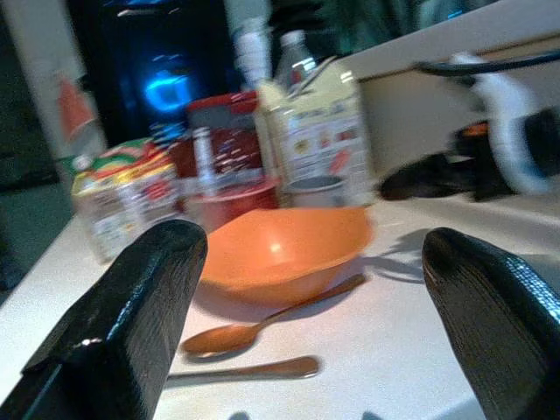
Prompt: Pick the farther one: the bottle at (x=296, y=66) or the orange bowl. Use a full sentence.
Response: From the camera's viewpoint, the farther of the bottle at (x=296, y=66) and the orange bowl is the bottle.

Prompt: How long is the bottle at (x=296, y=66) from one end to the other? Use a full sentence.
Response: From one end to the other, the bottle at (x=296, y=66) is roughly 0.098 m.

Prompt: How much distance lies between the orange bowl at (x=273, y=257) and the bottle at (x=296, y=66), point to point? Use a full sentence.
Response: The distance of the orange bowl at (x=273, y=257) from the bottle at (x=296, y=66) is about 0.344 m.

